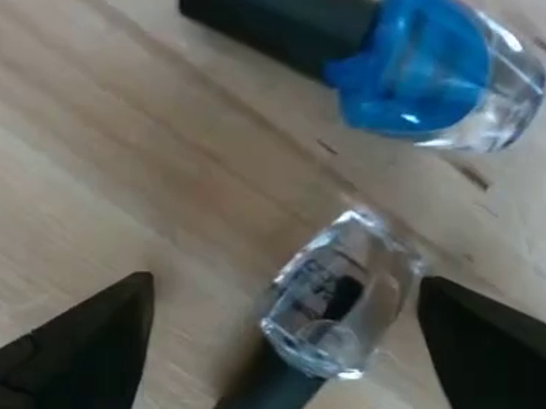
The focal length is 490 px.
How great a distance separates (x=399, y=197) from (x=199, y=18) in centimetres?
5.2

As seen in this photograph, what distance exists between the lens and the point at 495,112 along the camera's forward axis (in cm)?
8.7

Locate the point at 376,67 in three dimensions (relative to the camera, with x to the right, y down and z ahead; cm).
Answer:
(1.7, -2.2, 8.0)

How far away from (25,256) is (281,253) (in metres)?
0.057

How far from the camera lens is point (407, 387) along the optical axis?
11.5cm

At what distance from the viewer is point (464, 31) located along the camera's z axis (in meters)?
0.081

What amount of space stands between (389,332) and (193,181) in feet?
0.179

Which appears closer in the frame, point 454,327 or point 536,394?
point 536,394

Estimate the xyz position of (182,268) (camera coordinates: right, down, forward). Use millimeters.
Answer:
(-20, 14, 107)

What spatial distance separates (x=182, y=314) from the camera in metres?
0.110

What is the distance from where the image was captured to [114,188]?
0.334 feet

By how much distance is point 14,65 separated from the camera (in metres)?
0.095

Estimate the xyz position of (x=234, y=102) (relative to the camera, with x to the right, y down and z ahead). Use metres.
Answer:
(-0.008, -0.020, 0.097)

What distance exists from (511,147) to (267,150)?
48 millimetres

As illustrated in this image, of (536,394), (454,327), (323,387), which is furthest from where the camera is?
(323,387)

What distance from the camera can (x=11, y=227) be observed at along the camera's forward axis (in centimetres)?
10.4

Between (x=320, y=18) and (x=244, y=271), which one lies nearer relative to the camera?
(x=320, y=18)

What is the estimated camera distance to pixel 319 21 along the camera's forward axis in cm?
8.1

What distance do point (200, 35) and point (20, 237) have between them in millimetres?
59

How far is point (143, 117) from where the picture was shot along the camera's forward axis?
98mm

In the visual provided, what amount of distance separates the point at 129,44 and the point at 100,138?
0.77 inches

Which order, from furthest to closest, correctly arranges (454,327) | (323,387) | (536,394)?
(323,387)
(454,327)
(536,394)

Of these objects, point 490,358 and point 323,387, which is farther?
point 323,387
